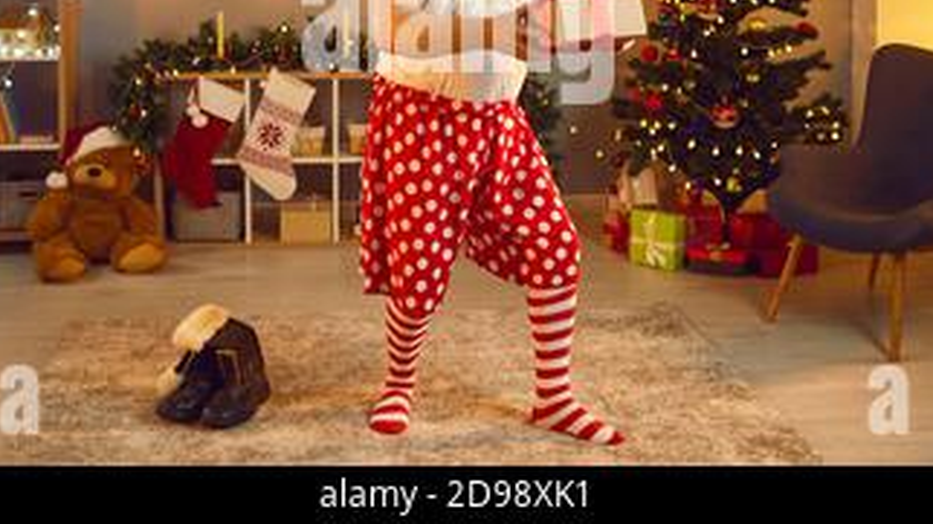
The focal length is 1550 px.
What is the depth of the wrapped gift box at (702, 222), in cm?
552.0
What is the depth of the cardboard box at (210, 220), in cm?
600.4
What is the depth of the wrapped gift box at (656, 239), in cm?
552.0
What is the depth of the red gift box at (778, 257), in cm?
542.0
